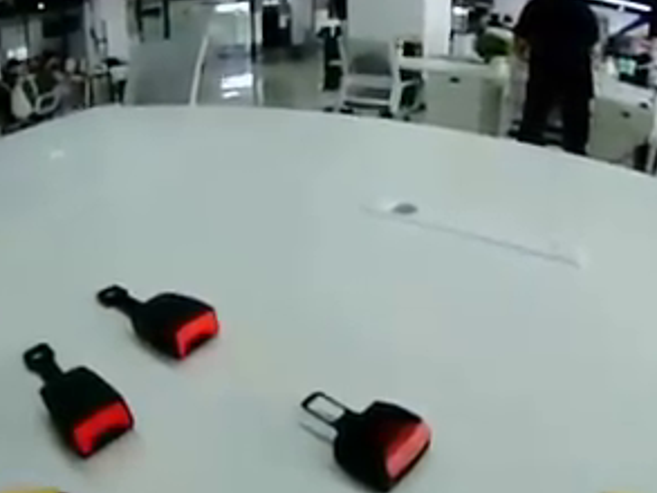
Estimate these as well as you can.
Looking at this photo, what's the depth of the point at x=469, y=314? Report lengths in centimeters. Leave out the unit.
43.2
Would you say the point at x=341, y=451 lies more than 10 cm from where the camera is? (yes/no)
Yes
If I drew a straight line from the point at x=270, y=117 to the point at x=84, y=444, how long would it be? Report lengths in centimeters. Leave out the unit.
113.9
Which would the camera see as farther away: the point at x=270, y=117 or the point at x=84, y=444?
point at x=270, y=117
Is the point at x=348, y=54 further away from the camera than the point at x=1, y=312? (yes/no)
Yes
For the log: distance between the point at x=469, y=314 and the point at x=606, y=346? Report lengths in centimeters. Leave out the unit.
14.0
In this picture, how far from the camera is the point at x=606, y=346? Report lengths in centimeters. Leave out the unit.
38.4
